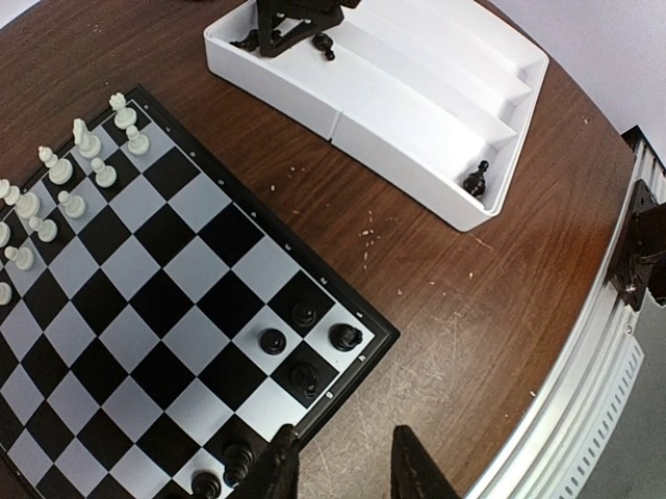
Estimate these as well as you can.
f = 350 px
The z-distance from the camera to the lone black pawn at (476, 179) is 26.9 centimetres.
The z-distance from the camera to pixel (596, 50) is 36.5 centimetres.
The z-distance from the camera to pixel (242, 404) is 19.4 centimetres.
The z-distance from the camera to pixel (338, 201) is 25.8 centimetres.
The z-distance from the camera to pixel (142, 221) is 20.6 centimetres.
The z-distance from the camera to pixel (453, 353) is 25.0 centimetres.
